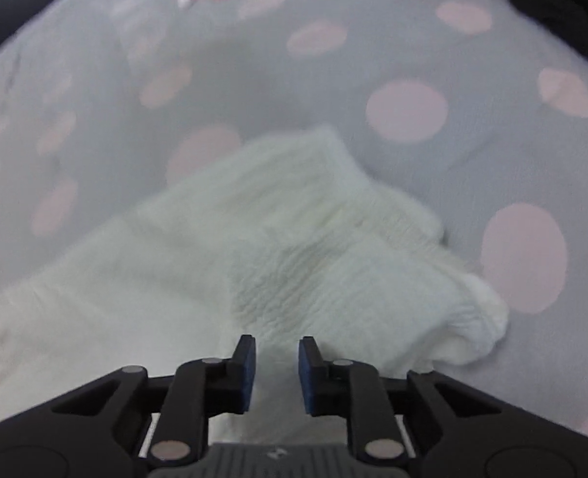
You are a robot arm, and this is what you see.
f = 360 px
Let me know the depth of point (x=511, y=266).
about 213 mm
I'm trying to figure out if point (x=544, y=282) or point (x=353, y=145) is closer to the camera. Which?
point (x=544, y=282)
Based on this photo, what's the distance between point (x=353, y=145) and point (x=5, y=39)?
about 2560 mm
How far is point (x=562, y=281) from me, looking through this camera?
about 199 mm
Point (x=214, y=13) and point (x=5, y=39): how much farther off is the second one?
about 1042 mm
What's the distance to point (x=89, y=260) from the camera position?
about 292 mm
